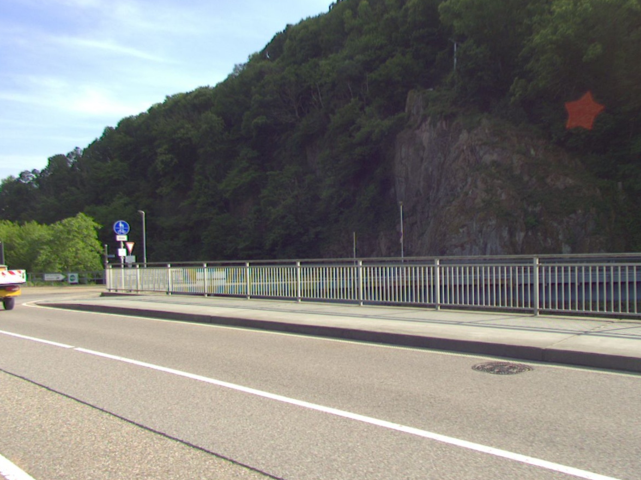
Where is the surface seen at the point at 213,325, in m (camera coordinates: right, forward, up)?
(-2.52, 13.20, -1.99)

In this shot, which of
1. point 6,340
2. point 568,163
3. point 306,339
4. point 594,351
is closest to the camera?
point 594,351

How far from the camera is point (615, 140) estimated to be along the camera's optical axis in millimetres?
66000

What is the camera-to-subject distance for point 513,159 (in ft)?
224

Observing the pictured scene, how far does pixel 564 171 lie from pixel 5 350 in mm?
67187

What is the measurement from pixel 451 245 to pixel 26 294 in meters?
53.9

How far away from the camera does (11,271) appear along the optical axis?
63.7 feet

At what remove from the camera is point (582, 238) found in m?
59.4

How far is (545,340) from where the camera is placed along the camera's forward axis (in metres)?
7.87

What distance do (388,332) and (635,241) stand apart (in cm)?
6096

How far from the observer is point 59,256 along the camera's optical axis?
56209 mm

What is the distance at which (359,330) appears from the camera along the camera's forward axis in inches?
392

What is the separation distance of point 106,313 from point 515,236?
54626mm

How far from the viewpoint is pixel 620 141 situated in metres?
65.8

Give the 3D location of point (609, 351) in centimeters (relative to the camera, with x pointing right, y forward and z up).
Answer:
(380, 678, -142)

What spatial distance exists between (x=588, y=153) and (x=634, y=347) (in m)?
69.5

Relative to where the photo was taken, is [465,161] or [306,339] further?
[465,161]

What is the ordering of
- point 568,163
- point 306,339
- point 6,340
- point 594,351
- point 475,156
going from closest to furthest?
1. point 594,351
2. point 306,339
3. point 6,340
4. point 568,163
5. point 475,156

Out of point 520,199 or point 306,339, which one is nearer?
point 306,339

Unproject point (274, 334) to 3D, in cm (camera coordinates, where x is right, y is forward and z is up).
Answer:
(-89, 1109, -186)

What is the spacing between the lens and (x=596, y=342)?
7384 mm

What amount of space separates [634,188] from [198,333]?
61.7m

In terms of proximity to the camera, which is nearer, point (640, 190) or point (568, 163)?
point (640, 190)
